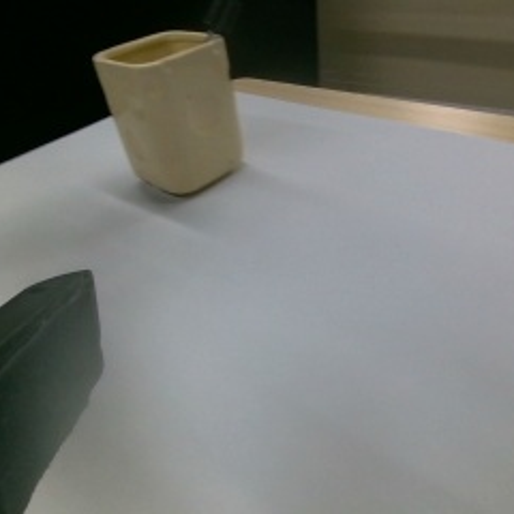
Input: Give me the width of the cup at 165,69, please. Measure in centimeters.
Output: 9.5 cm.
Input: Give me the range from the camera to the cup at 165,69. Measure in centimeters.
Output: 32.2 cm.
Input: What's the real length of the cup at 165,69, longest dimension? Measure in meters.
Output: 0.134 m.
